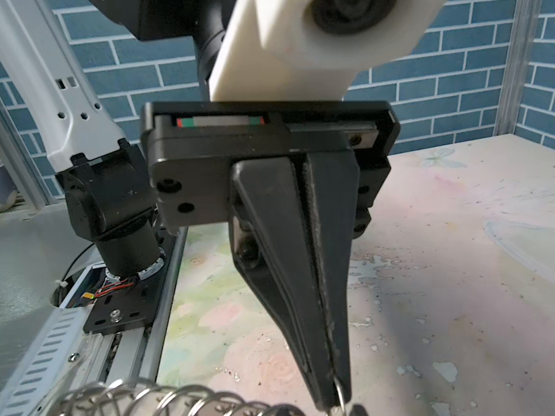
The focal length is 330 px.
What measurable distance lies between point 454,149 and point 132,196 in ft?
2.02

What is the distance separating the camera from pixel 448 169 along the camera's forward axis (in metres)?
0.59

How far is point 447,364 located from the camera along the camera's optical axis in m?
0.26

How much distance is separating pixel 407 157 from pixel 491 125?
279 millimetres

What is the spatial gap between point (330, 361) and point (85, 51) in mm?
699

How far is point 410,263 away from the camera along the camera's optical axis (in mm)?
380

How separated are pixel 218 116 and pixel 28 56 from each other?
11.67 inches

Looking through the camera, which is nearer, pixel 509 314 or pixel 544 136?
pixel 509 314

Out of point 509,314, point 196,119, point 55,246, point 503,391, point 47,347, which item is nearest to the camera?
point 196,119

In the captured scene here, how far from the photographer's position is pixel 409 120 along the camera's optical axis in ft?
2.40

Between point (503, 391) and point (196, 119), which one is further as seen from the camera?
point (503, 391)

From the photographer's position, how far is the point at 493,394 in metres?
0.23

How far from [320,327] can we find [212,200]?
5.2 centimetres

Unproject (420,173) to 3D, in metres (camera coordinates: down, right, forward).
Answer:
(-0.058, 0.270, 0.590)

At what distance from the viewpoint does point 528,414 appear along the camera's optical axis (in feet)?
0.70

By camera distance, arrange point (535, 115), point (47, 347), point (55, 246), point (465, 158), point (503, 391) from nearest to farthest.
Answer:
point (503, 391) → point (47, 347) → point (55, 246) → point (465, 158) → point (535, 115)

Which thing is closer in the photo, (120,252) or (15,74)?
(15,74)

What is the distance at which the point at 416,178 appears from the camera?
1.894 ft

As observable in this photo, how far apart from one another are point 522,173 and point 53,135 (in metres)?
0.66

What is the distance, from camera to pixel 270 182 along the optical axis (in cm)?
10.1

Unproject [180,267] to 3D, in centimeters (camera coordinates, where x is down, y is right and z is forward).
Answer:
(7.6, -12.4, 44.8)

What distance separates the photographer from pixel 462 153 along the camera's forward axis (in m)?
0.65

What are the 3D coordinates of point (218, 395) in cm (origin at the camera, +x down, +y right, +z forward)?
(6.1, -2.0, 11.2)
